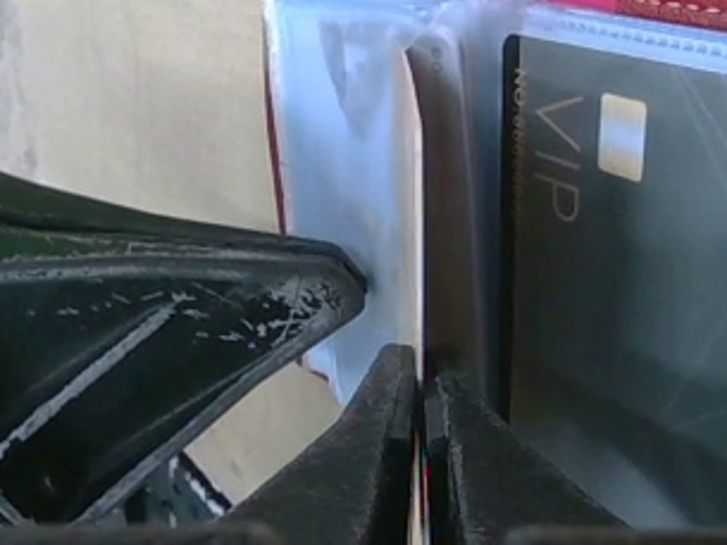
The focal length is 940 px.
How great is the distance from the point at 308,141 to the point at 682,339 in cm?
9.8

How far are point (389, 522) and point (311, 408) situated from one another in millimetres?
177

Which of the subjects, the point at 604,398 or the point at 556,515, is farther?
the point at 604,398

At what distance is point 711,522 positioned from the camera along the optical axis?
0.127 meters

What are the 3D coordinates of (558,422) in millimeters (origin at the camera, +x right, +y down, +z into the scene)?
(32, 25, 152)

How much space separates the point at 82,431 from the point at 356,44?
0.311ft

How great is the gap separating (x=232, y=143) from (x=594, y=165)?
5.71 inches

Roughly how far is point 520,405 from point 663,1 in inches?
2.81

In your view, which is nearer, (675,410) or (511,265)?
(675,410)

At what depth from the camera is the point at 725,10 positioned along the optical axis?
0.116 meters

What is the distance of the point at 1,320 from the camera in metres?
0.179

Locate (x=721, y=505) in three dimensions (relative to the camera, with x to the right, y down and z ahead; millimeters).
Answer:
(49, 32, 125)

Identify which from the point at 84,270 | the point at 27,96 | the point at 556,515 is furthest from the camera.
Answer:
the point at 27,96

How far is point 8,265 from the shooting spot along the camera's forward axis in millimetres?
168

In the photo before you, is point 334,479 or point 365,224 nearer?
point 334,479

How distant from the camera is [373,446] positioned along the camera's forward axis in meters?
0.100

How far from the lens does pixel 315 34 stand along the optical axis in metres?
0.182

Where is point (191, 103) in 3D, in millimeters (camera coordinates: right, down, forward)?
(-49, -49, 275)

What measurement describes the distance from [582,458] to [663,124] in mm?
58

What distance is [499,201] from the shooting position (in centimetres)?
15.0

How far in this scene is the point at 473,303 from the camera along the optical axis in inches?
5.90

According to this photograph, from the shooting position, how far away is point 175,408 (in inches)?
7.63

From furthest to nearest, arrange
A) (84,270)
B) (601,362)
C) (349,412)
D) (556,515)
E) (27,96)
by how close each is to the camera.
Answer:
(27,96) > (84,270) > (601,362) > (349,412) > (556,515)
